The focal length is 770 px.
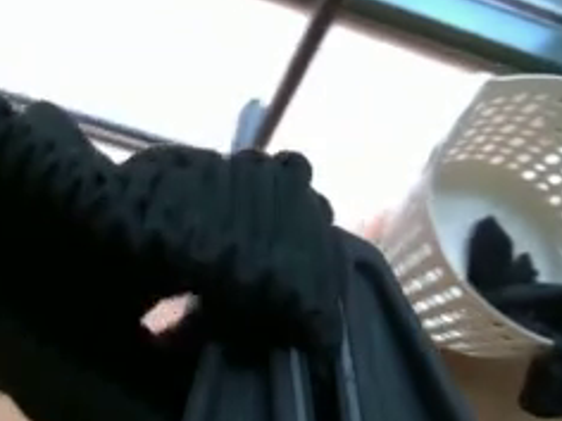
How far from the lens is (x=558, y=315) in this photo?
1.067m

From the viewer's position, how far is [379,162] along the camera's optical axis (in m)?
1.380

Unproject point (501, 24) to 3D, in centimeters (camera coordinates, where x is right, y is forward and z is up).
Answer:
(39.6, 144.6, 33.2)

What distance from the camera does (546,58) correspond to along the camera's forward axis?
1446 millimetres

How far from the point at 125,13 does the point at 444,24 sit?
564 millimetres

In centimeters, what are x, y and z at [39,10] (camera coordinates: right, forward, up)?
(-40.7, 130.2, 33.2)

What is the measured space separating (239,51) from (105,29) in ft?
0.757

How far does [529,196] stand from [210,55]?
603mm

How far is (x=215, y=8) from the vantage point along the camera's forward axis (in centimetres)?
138.0

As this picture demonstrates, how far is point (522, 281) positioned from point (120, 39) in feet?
2.647

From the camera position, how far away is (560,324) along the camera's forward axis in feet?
3.427

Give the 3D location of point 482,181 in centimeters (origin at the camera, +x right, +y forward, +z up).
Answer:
(34.6, 135.7, 4.5)

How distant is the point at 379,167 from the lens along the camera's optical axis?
1.377 m

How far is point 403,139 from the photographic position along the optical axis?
1403 millimetres

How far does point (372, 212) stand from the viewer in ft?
4.436

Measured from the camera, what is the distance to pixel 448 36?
1.450 m
